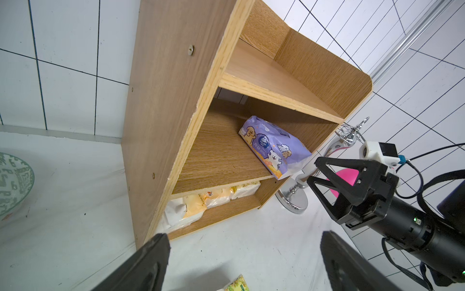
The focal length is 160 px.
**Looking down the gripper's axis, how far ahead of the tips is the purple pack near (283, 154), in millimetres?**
about 210 mm

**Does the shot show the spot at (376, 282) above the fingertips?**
no

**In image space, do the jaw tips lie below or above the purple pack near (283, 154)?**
below

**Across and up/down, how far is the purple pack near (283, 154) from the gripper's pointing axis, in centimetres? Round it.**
8 cm right, then 7 cm down

